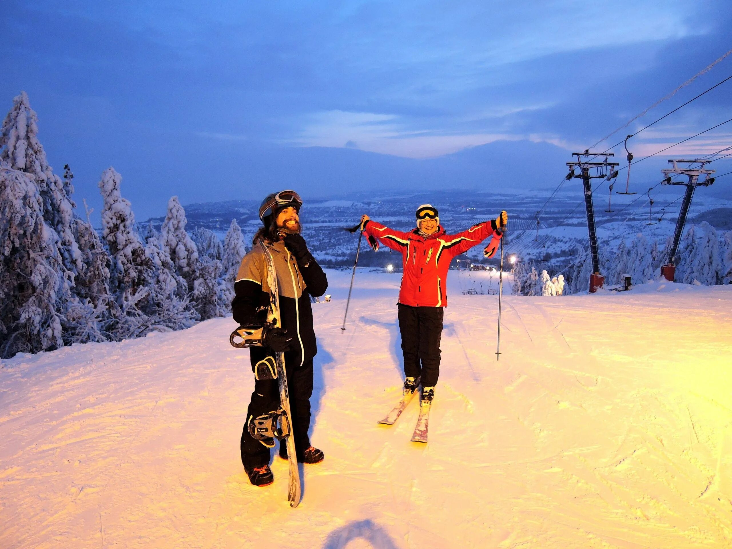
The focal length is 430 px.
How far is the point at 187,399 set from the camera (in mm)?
5285

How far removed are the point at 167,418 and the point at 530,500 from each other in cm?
377

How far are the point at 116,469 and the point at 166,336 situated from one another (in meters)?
5.16

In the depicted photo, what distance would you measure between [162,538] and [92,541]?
46 centimetres

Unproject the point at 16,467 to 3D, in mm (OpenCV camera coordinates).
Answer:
(-3114, 1718, 3818)

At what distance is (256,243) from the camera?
3.36m

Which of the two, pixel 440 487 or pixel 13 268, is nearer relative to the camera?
pixel 440 487

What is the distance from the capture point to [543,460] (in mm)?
3838

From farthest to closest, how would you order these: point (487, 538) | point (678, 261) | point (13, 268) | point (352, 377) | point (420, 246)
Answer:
1. point (678, 261)
2. point (13, 268)
3. point (352, 377)
4. point (420, 246)
5. point (487, 538)

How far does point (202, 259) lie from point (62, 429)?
2630cm

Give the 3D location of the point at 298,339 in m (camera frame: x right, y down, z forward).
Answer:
(-0.54, 0.53, 3.46)

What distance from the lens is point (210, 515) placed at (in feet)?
10.3

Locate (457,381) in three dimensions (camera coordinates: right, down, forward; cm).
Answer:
(123, 143, 573)

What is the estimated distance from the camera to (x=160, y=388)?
223 inches

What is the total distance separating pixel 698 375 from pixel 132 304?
19000 millimetres

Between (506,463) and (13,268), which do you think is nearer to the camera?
(506,463)

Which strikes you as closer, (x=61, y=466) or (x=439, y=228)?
(x=61, y=466)

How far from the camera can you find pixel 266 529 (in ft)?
9.76

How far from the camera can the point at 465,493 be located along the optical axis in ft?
11.1

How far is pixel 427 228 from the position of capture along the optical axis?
192 inches

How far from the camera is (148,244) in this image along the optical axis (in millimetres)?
20750

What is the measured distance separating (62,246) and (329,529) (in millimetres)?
14839

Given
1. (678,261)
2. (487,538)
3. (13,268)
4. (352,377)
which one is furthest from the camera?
(678,261)
